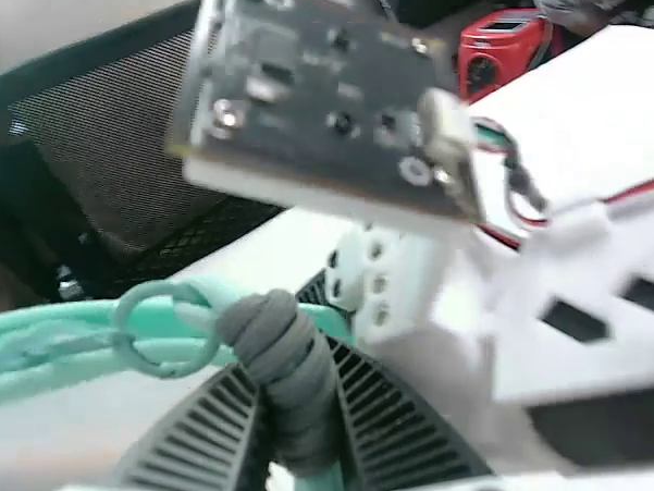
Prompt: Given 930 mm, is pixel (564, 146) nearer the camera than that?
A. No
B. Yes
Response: B.

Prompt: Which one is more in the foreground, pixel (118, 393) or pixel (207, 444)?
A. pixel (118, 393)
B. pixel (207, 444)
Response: B.

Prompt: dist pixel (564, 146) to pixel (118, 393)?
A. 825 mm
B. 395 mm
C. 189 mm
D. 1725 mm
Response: B.

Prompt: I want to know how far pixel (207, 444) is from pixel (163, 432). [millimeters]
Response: 8 mm

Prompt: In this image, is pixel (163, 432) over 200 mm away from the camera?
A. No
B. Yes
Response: A.

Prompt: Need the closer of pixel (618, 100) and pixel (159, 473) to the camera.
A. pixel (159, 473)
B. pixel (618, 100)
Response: A.

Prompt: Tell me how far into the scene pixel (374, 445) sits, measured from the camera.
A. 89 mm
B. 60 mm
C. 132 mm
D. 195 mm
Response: A.

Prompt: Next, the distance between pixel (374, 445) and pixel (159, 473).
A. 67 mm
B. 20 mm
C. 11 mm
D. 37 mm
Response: D.

